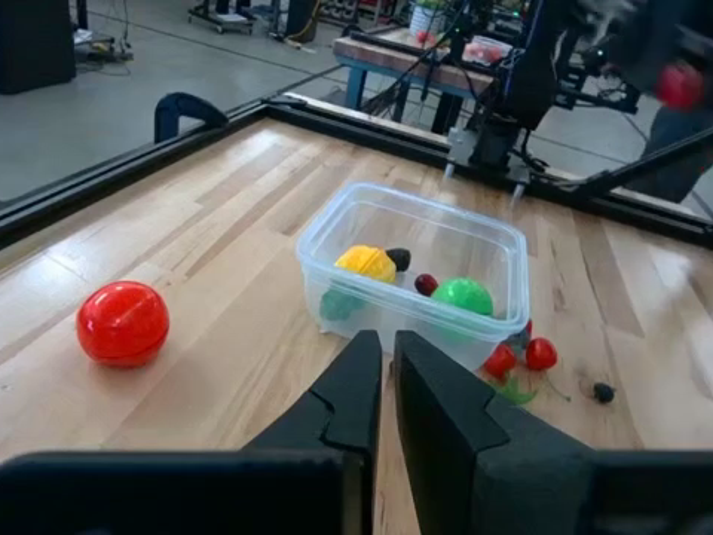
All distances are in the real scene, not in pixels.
d(the spot at pixel (391, 510), the spot at pixel (337, 333)) = 5.1in
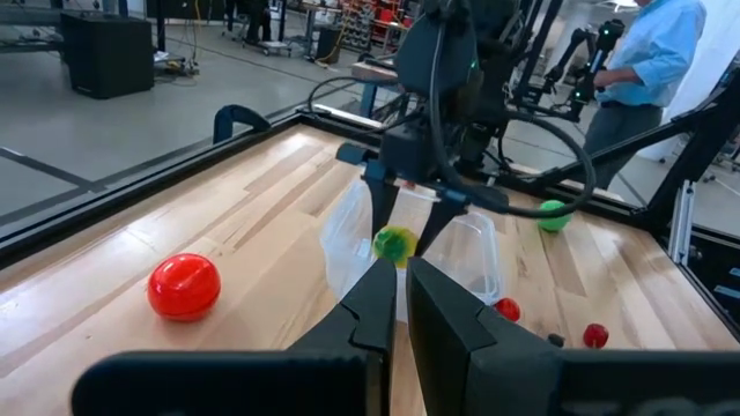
d(the spot at pixel (191, 99), the spot at pixel (530, 238)) = 143.3in
